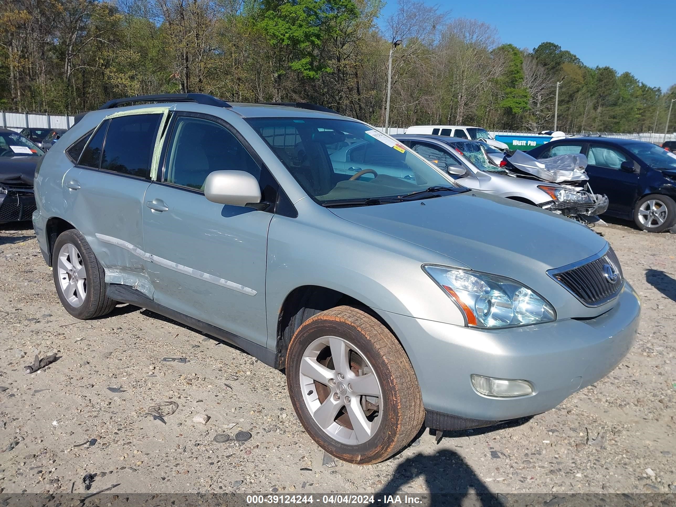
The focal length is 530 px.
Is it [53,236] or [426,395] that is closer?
[426,395]

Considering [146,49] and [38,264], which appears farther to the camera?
[146,49]

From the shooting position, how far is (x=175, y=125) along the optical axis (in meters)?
3.77

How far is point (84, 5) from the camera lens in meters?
42.2

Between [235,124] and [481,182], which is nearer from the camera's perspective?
[235,124]

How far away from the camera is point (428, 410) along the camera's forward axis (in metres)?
2.50

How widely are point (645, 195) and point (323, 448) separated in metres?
9.50

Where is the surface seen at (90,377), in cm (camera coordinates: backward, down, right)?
(-369, 87, -174)

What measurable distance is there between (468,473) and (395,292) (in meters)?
1.09

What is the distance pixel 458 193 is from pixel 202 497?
250 cm

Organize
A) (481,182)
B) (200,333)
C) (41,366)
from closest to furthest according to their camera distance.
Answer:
(41,366) → (200,333) → (481,182)

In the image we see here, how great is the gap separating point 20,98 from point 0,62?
302 cm

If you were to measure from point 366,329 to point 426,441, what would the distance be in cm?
94

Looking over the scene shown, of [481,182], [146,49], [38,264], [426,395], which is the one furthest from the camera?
[146,49]

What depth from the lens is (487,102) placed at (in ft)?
211

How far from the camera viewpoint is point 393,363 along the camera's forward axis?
2.45m

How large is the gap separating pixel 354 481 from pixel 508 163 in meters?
8.34

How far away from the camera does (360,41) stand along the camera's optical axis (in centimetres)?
4469

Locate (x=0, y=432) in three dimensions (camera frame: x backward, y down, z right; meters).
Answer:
(-3.01, 1.03, -1.93)

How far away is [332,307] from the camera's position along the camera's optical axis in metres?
2.87

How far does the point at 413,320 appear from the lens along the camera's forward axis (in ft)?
7.89

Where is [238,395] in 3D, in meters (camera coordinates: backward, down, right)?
(-3.50, 0.94, -0.67)

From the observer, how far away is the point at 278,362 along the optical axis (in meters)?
3.14
